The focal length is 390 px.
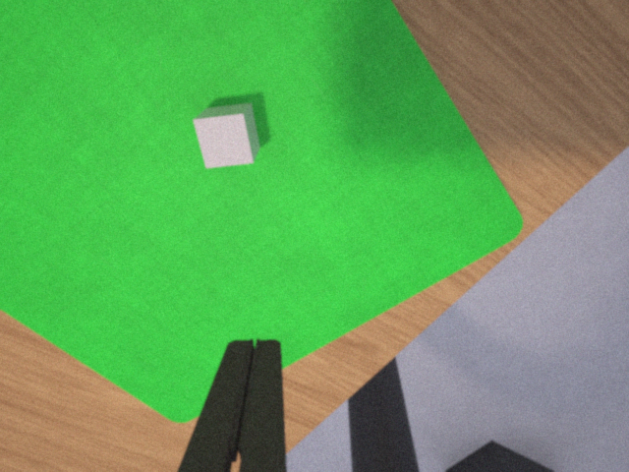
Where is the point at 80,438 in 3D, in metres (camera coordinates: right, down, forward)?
(-0.223, 0.192, 0.373)

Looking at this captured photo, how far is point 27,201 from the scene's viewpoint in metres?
0.245

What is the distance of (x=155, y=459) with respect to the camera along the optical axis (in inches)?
15.31

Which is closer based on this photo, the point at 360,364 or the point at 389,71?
the point at 389,71

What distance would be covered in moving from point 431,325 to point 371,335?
923mm

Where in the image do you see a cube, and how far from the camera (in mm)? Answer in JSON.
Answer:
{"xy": [227, 135], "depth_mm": 196}

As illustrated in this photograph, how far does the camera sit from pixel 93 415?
0.355 m

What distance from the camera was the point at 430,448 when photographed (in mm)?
1457

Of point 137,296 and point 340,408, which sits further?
point 340,408

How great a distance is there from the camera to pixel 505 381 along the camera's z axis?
126.4 cm

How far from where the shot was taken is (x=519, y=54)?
200mm

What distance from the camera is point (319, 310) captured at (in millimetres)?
285

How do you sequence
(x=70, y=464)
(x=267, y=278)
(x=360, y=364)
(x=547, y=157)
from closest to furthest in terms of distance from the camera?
1. (x=547, y=157)
2. (x=267, y=278)
3. (x=360, y=364)
4. (x=70, y=464)

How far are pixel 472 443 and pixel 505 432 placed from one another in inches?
5.00

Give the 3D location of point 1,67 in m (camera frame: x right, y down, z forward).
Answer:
(-0.164, -0.088, 0.205)

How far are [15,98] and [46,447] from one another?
0.342 meters

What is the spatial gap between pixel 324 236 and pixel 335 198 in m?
0.028

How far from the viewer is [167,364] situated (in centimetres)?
31.6
